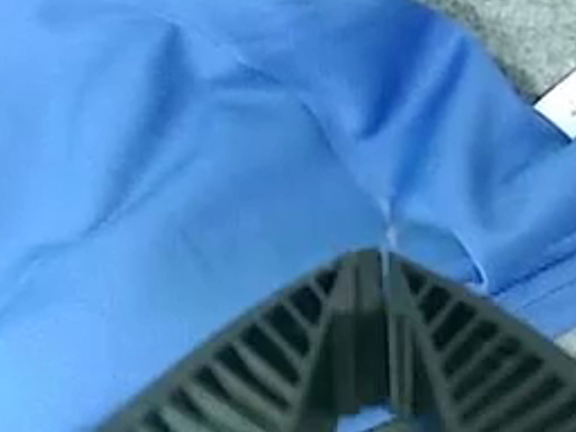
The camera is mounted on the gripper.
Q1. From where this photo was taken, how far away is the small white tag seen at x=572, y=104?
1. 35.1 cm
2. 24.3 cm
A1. 2.

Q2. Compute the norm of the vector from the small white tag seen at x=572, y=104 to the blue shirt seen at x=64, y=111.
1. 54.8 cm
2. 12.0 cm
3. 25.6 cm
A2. 2.

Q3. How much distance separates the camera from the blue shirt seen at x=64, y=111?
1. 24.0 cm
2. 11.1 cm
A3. 1.

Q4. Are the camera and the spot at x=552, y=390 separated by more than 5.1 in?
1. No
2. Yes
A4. 1.

